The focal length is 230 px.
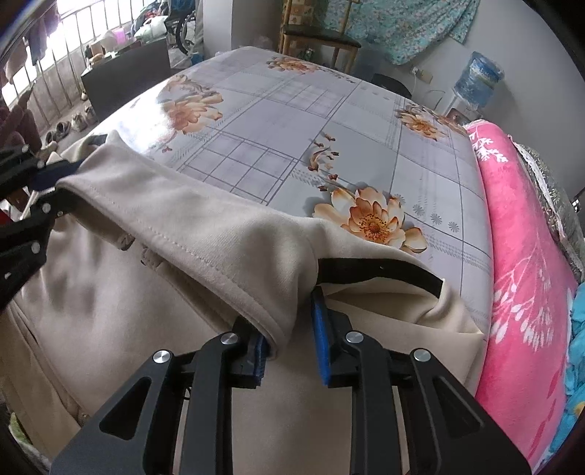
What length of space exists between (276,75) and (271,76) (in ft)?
0.041

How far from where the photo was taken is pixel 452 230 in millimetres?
203

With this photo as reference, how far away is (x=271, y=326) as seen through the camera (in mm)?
82

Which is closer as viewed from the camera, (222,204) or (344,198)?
(222,204)

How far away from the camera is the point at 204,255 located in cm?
8.4

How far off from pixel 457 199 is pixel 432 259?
116 millimetres

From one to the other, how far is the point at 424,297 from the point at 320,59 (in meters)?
1.851

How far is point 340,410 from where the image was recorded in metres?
0.106

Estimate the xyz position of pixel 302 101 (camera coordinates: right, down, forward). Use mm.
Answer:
(19, -207, 284)

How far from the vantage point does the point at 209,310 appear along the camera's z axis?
0.362ft

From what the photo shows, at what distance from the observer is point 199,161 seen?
205 millimetres

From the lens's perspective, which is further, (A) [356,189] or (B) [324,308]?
(A) [356,189]

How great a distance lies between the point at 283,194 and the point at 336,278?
104mm

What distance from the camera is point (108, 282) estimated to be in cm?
13.2

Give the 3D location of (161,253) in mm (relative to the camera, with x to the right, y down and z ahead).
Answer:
(-54, 4, 84)

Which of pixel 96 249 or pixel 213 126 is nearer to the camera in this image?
pixel 96 249

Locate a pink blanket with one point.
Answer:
(530, 274)

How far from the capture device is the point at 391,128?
286 millimetres
